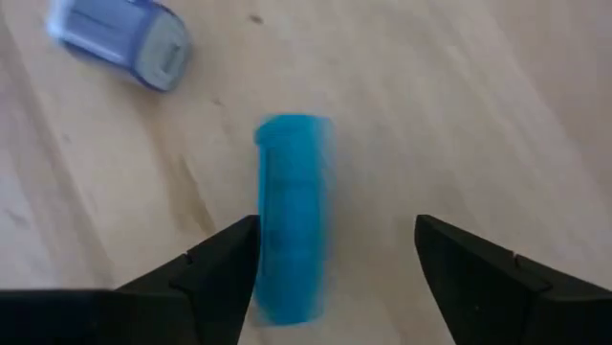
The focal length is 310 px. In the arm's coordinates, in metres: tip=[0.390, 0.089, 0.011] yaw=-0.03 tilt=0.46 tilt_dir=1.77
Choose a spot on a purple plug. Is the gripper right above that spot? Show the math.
Purple plug: at (119, 43)
Where the gripper would land: (337, 225)
Offset right in the image ≈ -0.072 m
Offset up in the image ≈ 0.061 m
Image right, in the arm's axes = (cos(yaw), sin(yaw)) = (cos(-0.03), sin(-0.03)) = (1.000, -0.030)
Image up, in the arm's axes = (-sin(yaw), cos(yaw)) = (0.030, 1.000)
Move = offset right × image right + offset up × image up = -0.072 × (1.000, -0.030) + 0.061 × (0.030, 1.000) = (-0.070, 0.063) m
New position = tip + move = (0.390, 0.089) + (-0.070, 0.063) = (0.320, 0.152) m
Length of the move = √((-0.070)² + 0.063²) = 0.094 m
Lined up (within 0.02 m)? 0.094 ≥ 0.02, so no
